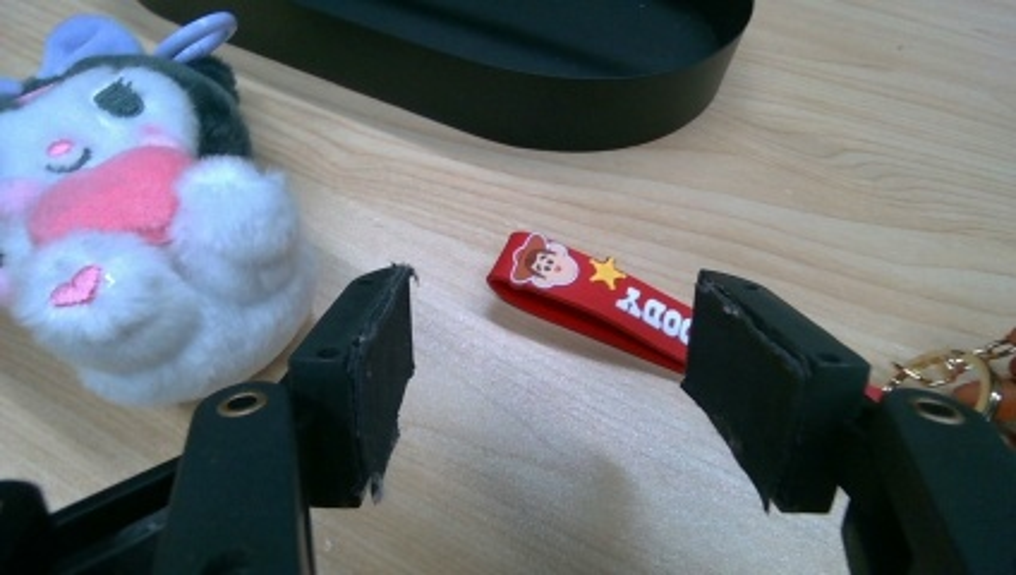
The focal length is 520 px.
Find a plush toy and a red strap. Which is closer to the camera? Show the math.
Plush toy: pixel (132, 274), depth ≈ 9.0 cm
Red strap: pixel (588, 295), depth ≈ 13.4 cm
Compare the depths: 9.0 < 13.4
Answer: plush toy
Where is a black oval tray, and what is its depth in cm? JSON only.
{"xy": [540, 116], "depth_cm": 17.7}
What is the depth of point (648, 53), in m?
0.23
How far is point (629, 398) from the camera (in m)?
0.14
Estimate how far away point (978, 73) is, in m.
0.24
